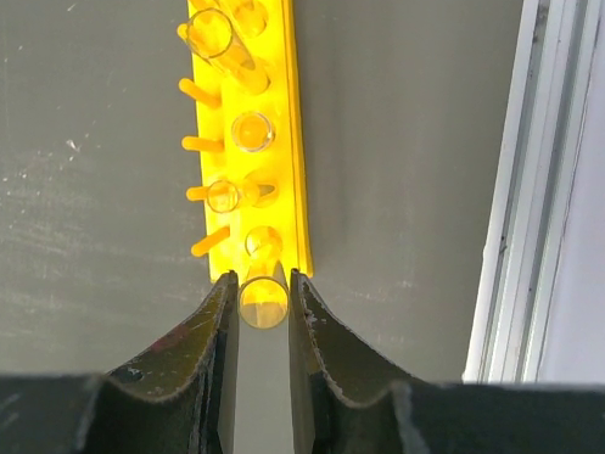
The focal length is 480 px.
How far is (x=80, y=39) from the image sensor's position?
360 millimetres

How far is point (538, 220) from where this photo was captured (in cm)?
37.8

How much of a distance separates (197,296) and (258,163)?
0.151 metres

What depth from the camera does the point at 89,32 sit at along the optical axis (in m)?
0.359

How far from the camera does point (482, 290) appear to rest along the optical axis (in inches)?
14.39

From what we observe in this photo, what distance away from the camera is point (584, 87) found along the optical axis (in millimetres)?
375

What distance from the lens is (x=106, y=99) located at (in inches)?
14.32

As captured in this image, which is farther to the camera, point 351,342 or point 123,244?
point 123,244

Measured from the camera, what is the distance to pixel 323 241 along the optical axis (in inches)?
14.41

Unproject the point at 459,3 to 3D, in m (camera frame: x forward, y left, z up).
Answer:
(0.344, -0.113, 0.161)

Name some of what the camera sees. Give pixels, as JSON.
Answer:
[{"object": "clear glass tube", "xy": [263, 304]}]

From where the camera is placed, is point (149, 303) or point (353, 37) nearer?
point (353, 37)

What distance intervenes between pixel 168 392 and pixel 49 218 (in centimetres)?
36.7

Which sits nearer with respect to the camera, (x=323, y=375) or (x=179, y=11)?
(x=323, y=375)

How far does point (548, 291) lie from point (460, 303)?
7.8 centimetres

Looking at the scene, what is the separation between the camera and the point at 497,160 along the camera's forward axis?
356mm

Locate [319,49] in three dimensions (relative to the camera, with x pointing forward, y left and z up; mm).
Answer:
(352, -12, 132)

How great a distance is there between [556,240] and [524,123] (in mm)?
99
